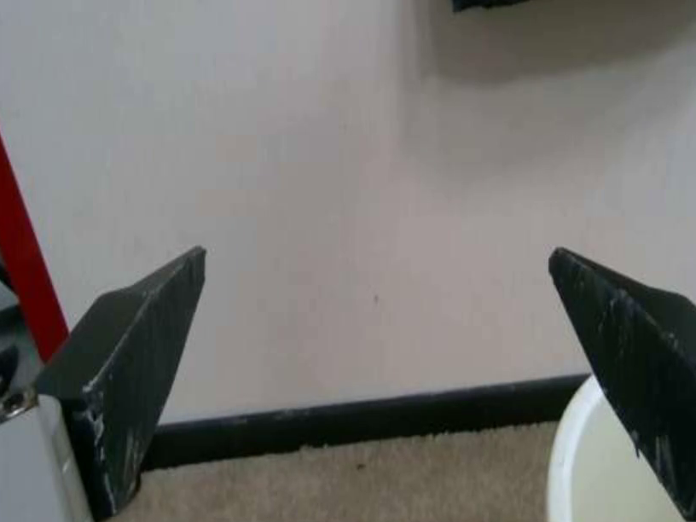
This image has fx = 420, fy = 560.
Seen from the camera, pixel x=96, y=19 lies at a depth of 0.349 meters.
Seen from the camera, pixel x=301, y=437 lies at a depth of 0.527 meters.
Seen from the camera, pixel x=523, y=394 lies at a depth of 0.528 meters.
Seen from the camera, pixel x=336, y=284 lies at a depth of 0.460 meters.
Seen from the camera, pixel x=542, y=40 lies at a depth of 0.379 meters.
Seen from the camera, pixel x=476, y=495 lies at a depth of 0.482 meters.
